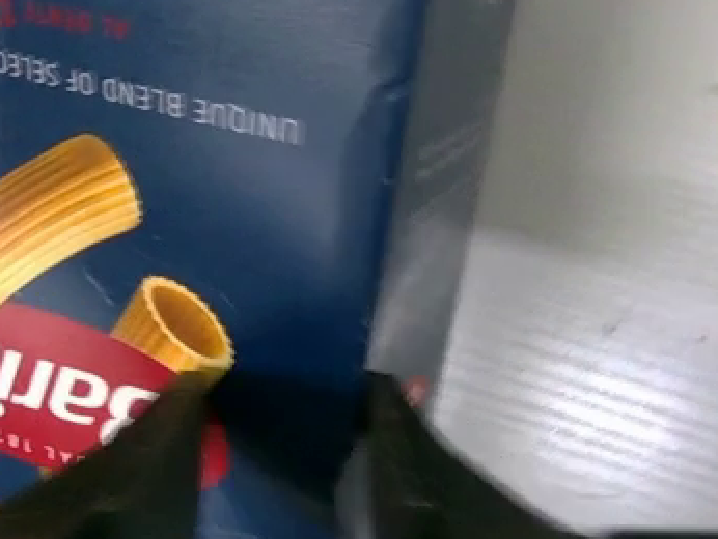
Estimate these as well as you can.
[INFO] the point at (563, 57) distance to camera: 17.7cm.
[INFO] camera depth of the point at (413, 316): 15.4cm.
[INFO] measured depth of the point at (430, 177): 13.7cm.
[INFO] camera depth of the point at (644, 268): 18.5cm.
